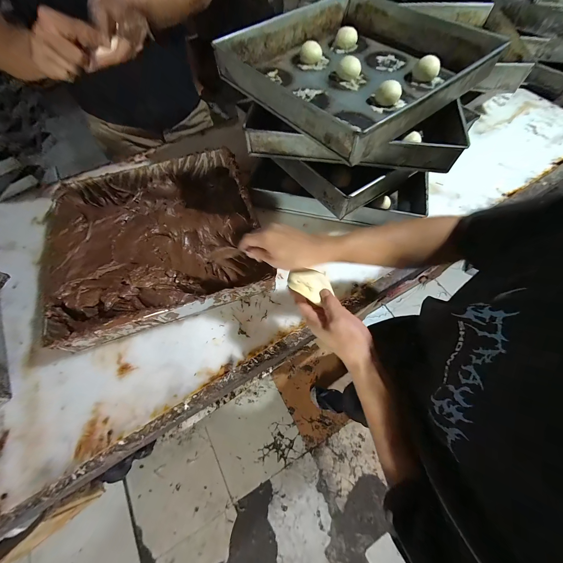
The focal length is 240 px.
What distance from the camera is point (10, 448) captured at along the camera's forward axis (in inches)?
15.66

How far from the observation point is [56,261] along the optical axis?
47.0 centimetres

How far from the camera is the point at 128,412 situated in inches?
16.14

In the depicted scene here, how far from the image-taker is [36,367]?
0.450 metres

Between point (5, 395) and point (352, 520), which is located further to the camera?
point (352, 520)

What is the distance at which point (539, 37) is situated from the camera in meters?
0.897

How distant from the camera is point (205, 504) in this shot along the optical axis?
1.097 metres

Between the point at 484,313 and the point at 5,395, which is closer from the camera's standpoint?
the point at 484,313

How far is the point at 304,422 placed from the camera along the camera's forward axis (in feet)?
4.046

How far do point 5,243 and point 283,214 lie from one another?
2.306ft

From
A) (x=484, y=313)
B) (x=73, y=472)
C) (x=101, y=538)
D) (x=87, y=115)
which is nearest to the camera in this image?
(x=484, y=313)

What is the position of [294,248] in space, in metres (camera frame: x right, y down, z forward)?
(0.020, -0.047, 0.348)

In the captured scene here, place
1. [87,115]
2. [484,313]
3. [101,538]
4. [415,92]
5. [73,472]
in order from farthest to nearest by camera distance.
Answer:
[101,538] > [87,115] > [415,92] > [73,472] > [484,313]

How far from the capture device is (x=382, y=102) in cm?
45.5

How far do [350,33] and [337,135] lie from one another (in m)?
0.430

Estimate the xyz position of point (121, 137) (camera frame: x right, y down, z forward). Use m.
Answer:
(-0.499, -0.450, 0.744)

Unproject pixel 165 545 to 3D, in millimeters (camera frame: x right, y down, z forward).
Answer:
(-517, 1176, 1063)

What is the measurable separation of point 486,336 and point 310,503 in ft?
4.249

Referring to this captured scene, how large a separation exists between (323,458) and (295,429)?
0.181 metres

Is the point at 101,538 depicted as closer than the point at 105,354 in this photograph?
No

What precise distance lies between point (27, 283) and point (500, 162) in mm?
1285

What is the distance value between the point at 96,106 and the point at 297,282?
81.4 centimetres

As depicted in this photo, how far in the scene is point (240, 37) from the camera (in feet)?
1.662
